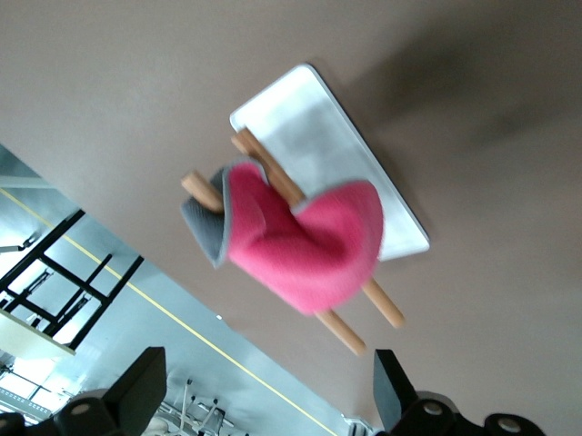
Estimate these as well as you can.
How far forward must the end effector still travel before its fingertips draw level with the cloth seen at (304, 241)?
A. 105 mm
B. 51 mm
A.

how far sideways is the cloth seen at (304, 241) from the tool tip
Right 18 mm.

